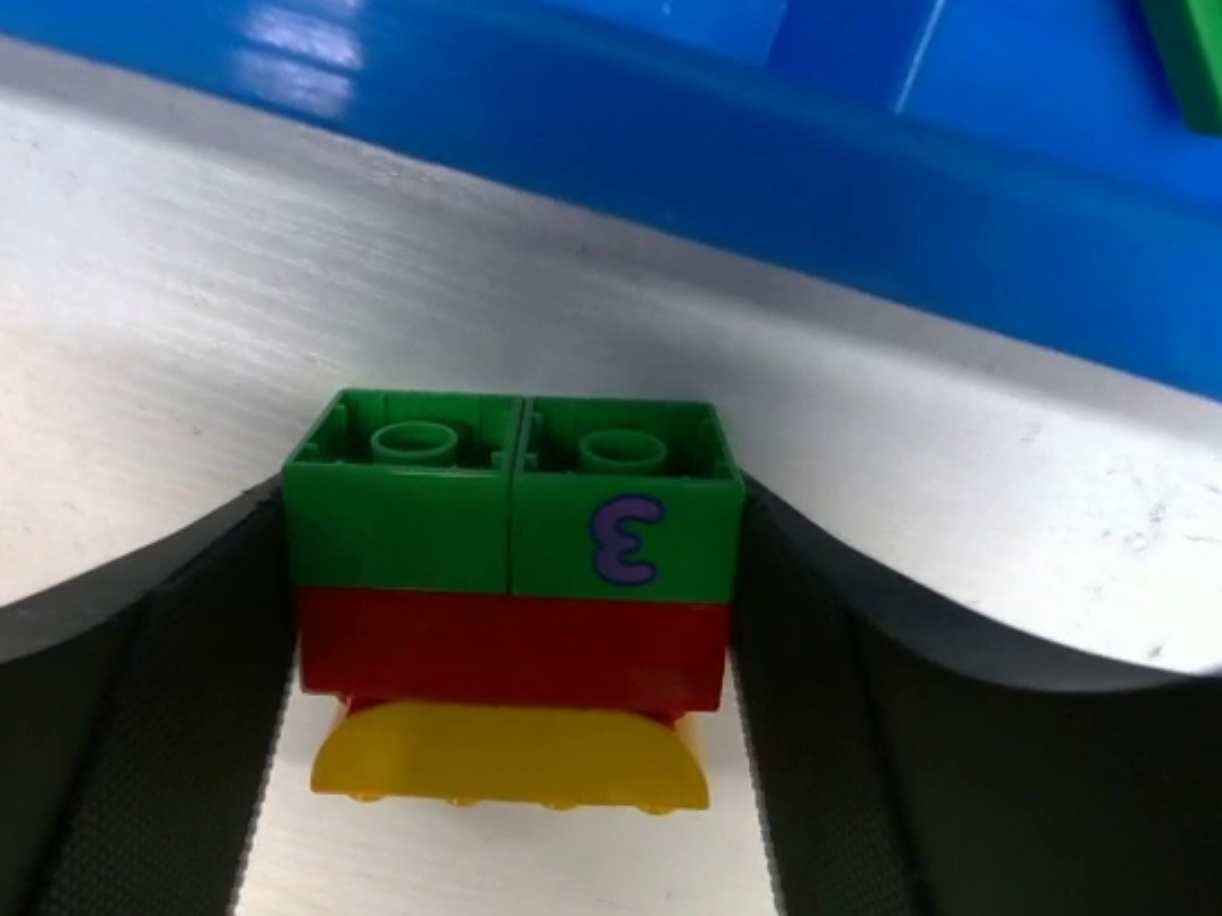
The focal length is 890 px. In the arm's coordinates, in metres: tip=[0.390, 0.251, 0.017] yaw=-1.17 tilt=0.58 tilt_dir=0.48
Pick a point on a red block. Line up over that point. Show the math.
Red block: at (370, 644)
Going straight down, the gripper lands at: (516, 486)
Error right in the picture ≈ -0.019 m
Error up in the picture ≈ -0.014 m
Picture right, in the arm's axes = (cos(yaw), sin(yaw)) = (cos(-1.17), sin(-1.17)) = (0.390, -0.921)
Picture up, in the arm's axes = (-sin(yaw), cos(yaw)) = (0.921, 0.390)
Move = error right × picture right + error up × picture up = -0.019 × (0.390, -0.921) + (-0.014) × (0.921, 0.390) = (-0.020, 0.012) m
Target = tip + move = (0.390, 0.251) + (-0.020, 0.012) = (0.370, 0.263) m
Length of the move = √((-0.020)² + 0.012²) = 0.023 m
Lined up before moving (within 0.02 m)? 0.023 ≥ 0.02, so no
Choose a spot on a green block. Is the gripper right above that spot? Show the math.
Green block: at (626, 487)
Going straight down, the gripper lands at: (516, 486)
Error right in the picture ≈ 0.017 m
Error up in the picture ≈ 0.012 m
Picture right, in the arm's axes = (cos(yaw), sin(yaw)) = (cos(-1.17), sin(-1.17)) = (0.390, -0.921)
Picture up, in the arm's axes = (-sin(yaw), cos(yaw)) = (0.921, 0.390)
Move = error right × picture right + error up × picture up = 0.017 × (0.390, -0.921) + 0.012 × (0.921, 0.390) = (0.018, -0.011) m
Target = tip + move = (0.390, 0.251) + (0.018, -0.011) = (0.408, 0.240) m
Length of the move = √(0.018² + (-0.011)²) = 0.021 m
Lined up (within 0.02 m)? 0.021 ≥ 0.02, so no
